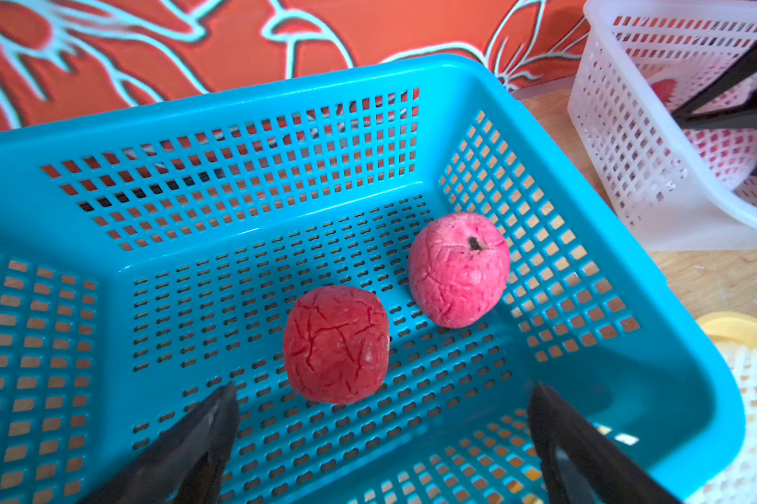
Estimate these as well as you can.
[INFO] depth of the darker bare apple near column 335, row 344: 16.2 cm.
[INFO] required jaw opening for the darker bare apple near column 335, row 344: 6.0 cm.
[INFO] the pinker bare apple near column 458, row 269 distance from lens: 18.2 cm.
